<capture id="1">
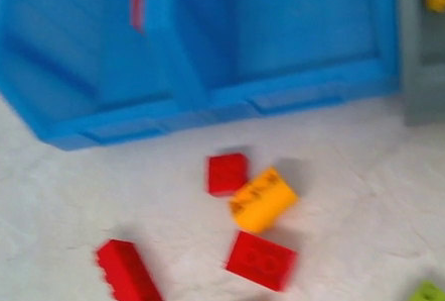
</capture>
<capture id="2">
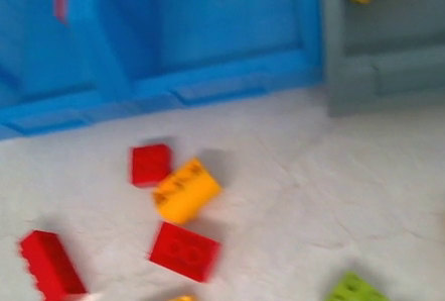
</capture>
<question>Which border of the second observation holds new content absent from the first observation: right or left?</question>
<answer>Right.</answer>
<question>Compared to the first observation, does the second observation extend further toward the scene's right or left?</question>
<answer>Right.</answer>
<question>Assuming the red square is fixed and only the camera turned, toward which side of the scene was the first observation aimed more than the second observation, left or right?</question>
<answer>Left.</answer>
